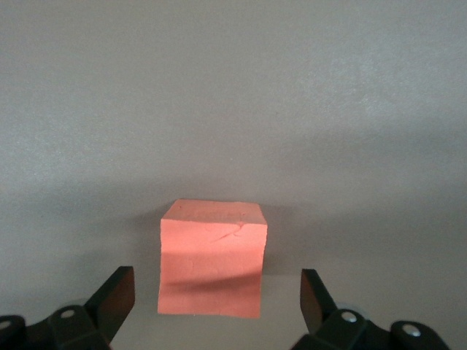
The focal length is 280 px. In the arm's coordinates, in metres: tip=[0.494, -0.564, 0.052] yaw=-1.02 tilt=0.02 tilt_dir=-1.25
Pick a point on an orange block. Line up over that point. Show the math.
Orange block: at (213, 240)
Going straight down, the gripper lands at: (218, 280)
Error right in the image ≈ -0.002 m
Error up in the image ≈ 0.025 m
Image right, in the arm's axes = (cos(yaw), sin(yaw)) = (cos(-1.02), sin(-1.02)) = (0.523, -0.852)
Image up, in the arm's axes = (-sin(yaw), cos(yaw)) = (0.852, 0.523)
Move = error right · image right + error up · image up = -0.002 · (0.523, -0.852) + 0.025 · (0.852, 0.523) = (0.020, 0.015) m
Goal = tip + move = (0.494, -0.564) + (0.020, 0.015) = (0.514, -0.549) m
Distance to move = √(0.020² + 0.015²) = 0.025 m
Lined up to begin with (within 0.02 m)? 0.025 ≥ 0.02, so no
